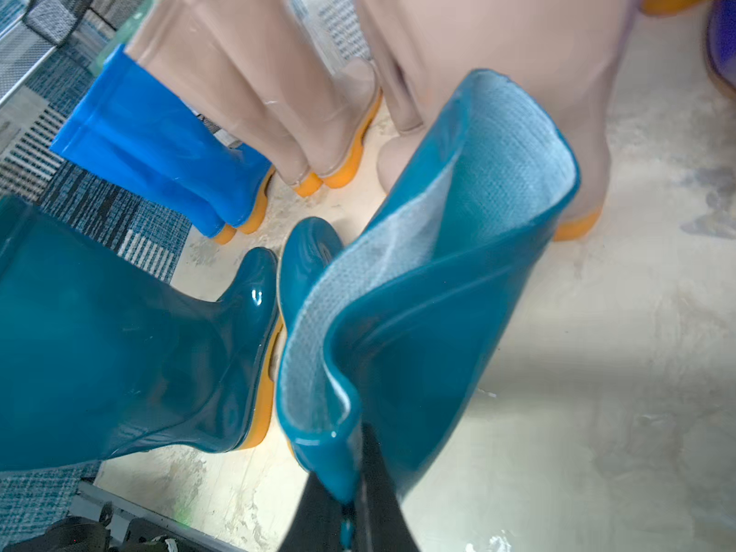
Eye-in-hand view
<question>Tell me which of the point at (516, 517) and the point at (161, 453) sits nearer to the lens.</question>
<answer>the point at (516, 517)</answer>
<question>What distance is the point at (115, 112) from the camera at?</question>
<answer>0.36 m</answer>
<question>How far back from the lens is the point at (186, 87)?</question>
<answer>0.34 m</answer>
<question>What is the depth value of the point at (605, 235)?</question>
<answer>0.26 m</answer>
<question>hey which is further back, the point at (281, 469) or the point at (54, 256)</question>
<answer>the point at (281, 469)</answer>
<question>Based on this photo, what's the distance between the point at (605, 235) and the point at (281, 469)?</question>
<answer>0.36 m</answer>
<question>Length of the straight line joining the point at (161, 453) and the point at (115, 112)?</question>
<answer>0.43 m</answer>
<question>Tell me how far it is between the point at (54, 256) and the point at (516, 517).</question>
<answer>0.37 m</answer>
